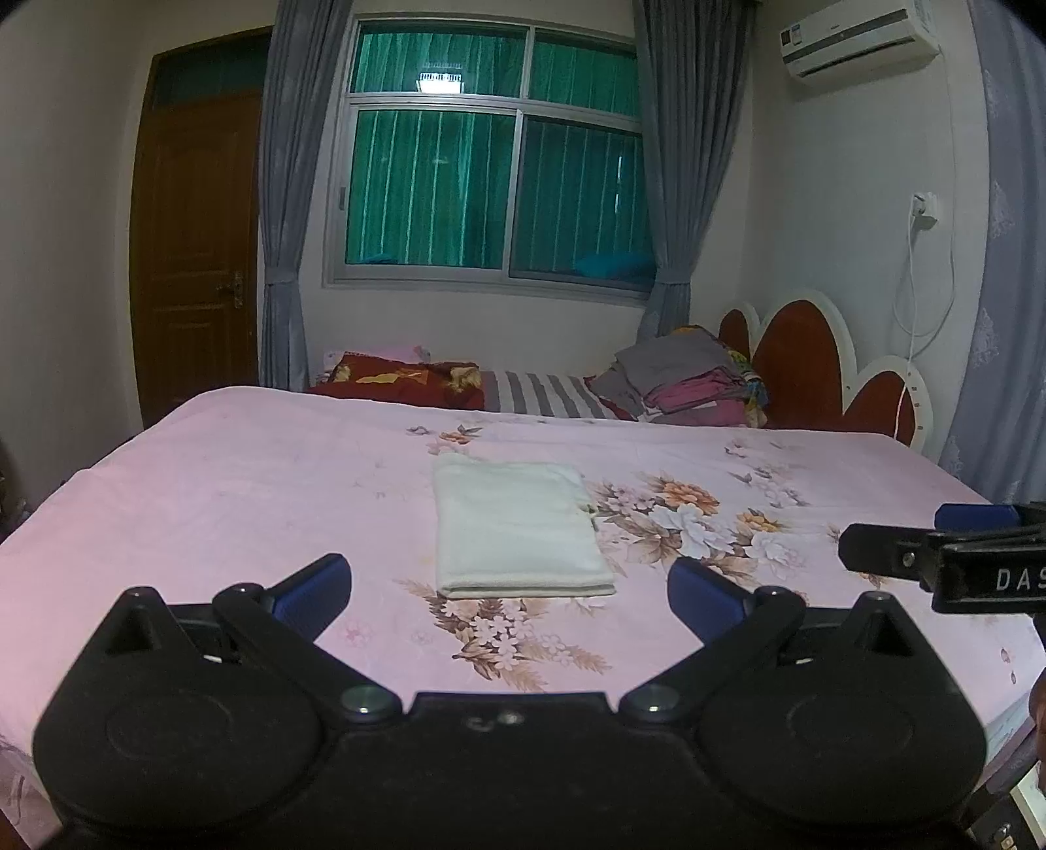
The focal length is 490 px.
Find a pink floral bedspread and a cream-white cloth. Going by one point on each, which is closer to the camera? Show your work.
Pink floral bedspread: pixel (245, 485), depth ≈ 59.3 cm
Cream-white cloth: pixel (517, 532), depth ≈ 51.8 cm
Depths: 51.8 < 59.3
Closer to the camera: cream-white cloth
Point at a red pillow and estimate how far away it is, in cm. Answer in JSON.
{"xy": [361, 376], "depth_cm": 174.3}
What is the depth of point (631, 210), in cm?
223.5
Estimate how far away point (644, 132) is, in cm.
196.9
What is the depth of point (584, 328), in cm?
235.2
